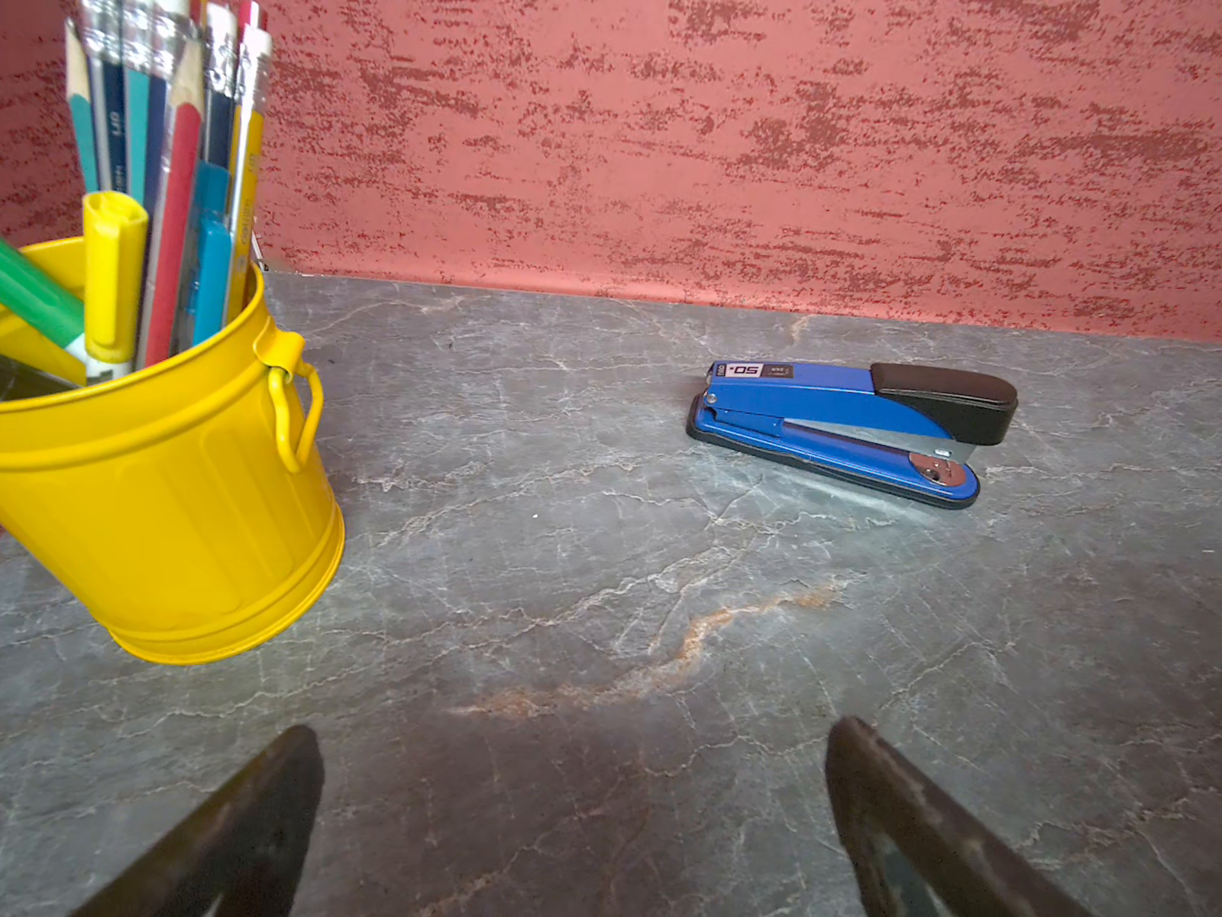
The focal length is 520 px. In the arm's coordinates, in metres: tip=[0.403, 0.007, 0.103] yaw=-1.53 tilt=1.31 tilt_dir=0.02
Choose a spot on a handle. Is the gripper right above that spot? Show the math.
Handle: at (281, 345)
Going straight down, the gripper lands at: (552, 875)
Error right in the picture ≈ -0.094 m
Error up in the picture ≈ 0.106 m
Picture right, in the arm's axes = (cos(yaw), sin(yaw)) = (cos(-1.53), sin(-1.53)) = (0.041, -0.999)
Picture up, in the arm's axes = (-sin(yaw), cos(yaw)) = (0.999, 0.041)
Move = error right × picture right + error up × picture up = -0.094 × (0.041, -0.999) + 0.106 × (0.999, 0.041) = (0.102, 0.098) m
Target = tip + move = (0.403, 0.007) + (0.102, 0.098) = (0.505, 0.105) m
Length of the move = √(0.102² + 0.098²) = 0.141 m
Lined up (within 0.02 m)? 0.141 ≥ 0.02, so no
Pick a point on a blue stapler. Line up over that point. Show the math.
Blue stapler: at (887, 428)
Going straight down, the gripper lands at: (552, 875)
Error right in the picture ≈ 0.165 m
Error up in the picture ≈ 0.168 m
Picture right, in the arm's axes = (cos(yaw), sin(yaw)) = (cos(-1.53), sin(-1.53)) = (0.041, -0.999)
Picture up, in the arm's axes = (-sin(yaw), cos(yaw)) = (0.999, 0.041)
Move = error right × picture right + error up × picture up = 0.165 × (0.041, -0.999) + 0.168 × (0.999, 0.041) = (0.175, -0.158) m
Target = tip + move = (0.403, 0.007) + (0.175, -0.158) = (0.578, -0.151) m
Length of the move = √(0.175² + (-0.158)²) = 0.236 m
Lined up before the move (within 0.02 m)? 0.236 ≥ 0.02, so no
